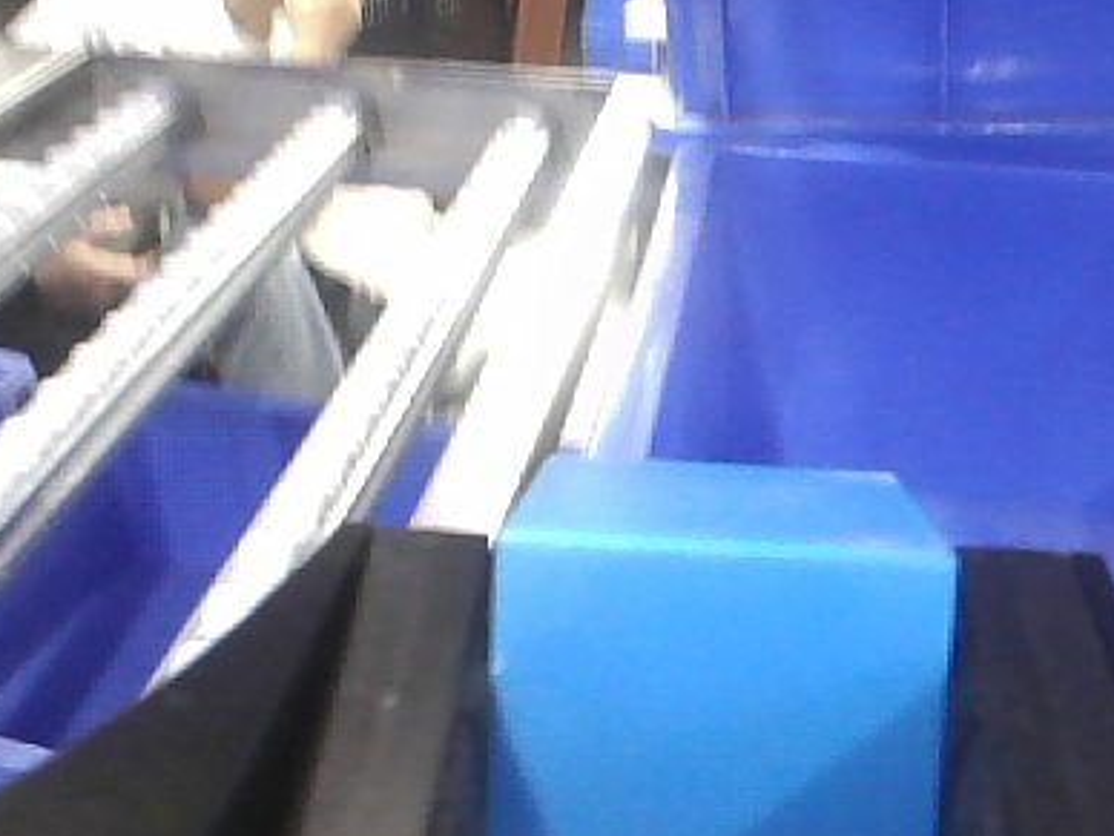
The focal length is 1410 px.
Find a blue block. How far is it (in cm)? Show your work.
Location: (724, 636)
Edge pixels: (498, 715), (940, 734)
Span in the image = sqrt((940 - 498)^2 + (734 - 715)^2) = 442 px
Physical span: about 3.4 cm
Depth = focal length * physical span / span in the image = 1410 * 3.4 / 442 = 10.8 cm
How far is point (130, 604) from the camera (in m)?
1.162
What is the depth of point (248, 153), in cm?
119.3
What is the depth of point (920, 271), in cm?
60.5
